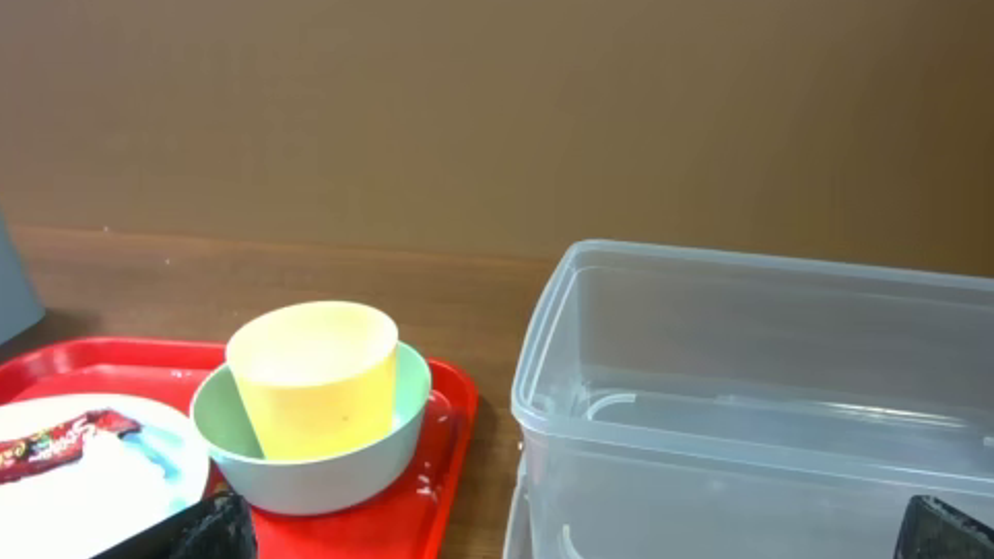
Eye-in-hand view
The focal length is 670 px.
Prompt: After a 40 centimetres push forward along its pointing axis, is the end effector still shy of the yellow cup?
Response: No.

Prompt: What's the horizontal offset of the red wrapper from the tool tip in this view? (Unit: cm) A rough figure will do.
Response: Left: 27 centimetres.

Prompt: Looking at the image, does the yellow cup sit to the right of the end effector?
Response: No.

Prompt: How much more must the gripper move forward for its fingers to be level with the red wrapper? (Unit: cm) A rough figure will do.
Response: 18 centimetres.

